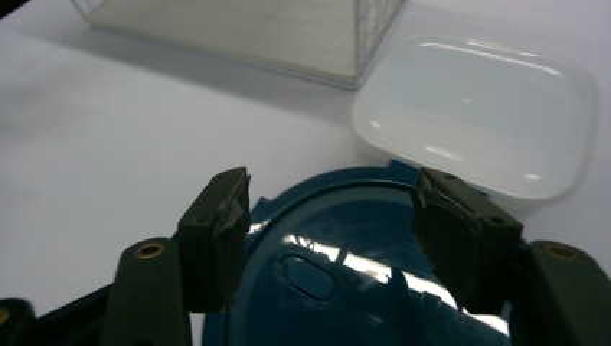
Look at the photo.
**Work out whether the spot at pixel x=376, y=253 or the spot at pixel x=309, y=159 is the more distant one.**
the spot at pixel x=309, y=159

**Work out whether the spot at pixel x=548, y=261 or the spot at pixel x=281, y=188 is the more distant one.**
the spot at pixel x=281, y=188

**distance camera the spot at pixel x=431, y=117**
around 26.7 centimeters

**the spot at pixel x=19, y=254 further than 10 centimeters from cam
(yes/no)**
yes

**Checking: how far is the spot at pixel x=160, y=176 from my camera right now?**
around 27.7 centimeters

